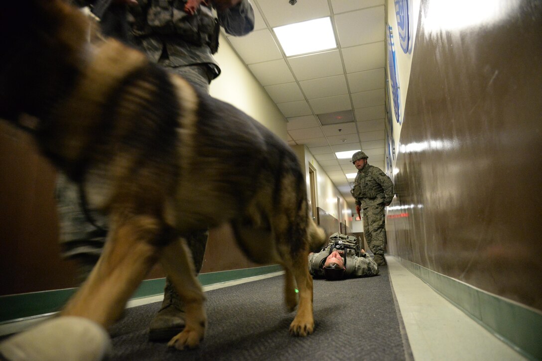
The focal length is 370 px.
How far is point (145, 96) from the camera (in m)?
1.386
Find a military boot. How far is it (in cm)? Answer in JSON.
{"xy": [168, 316], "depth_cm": 178.1}
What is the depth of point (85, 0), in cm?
172.2
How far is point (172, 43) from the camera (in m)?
1.980
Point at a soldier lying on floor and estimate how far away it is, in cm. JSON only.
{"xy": [341, 260], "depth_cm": 374.3}
